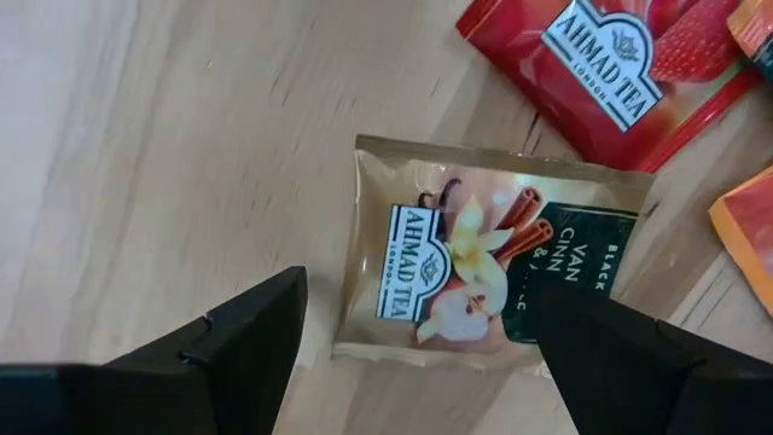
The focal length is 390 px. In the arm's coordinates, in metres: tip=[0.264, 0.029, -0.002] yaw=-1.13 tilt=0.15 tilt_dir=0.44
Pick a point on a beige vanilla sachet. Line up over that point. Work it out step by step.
Beige vanilla sachet: at (483, 259)
Spot straight below the gripper: (425, 288)
Offset right in the image ~ 0.015 m
Offset up in the image ~ 0.010 m
Image right, in the arm's axes = (cos(yaw), sin(yaw)) = (cos(-1.13), sin(-1.13)) = (0.427, -0.904)
Image up, in the arm's axes = (-sin(yaw), cos(yaw)) = (0.904, 0.427)
Move = offset right * image right + offset up * image up = 0.015 * (0.427, -0.904) + 0.010 * (0.904, 0.427) = (0.015, -0.009) m
Target = tip + move = (0.264, 0.029) + (0.015, -0.009) = (0.279, 0.020) m
Distance to move = sqrt(0.015**2 + (-0.009)**2) = 0.017 m
Lined up before the move (within 0.02 m)? 0.017 < 0.02, so yes
